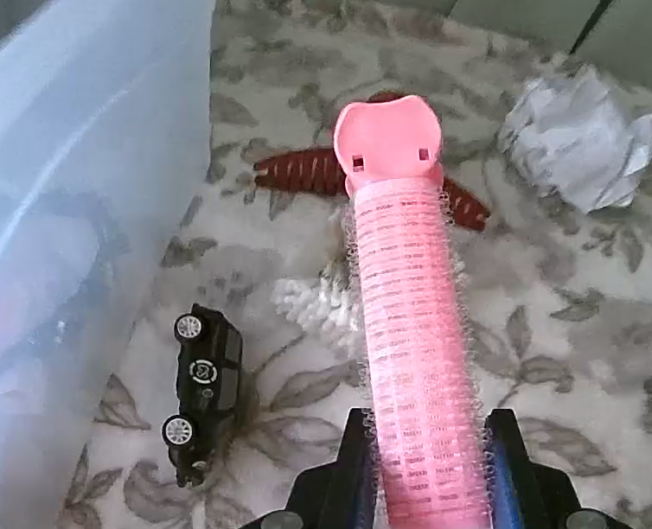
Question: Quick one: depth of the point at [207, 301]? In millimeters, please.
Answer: 252

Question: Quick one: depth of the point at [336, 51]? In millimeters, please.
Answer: 379

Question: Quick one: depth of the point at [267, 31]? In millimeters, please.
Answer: 391

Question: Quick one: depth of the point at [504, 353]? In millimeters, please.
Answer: 244

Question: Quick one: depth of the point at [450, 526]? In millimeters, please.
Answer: 100

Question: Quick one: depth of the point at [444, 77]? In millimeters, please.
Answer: 370

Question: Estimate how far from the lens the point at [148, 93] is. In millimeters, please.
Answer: 189

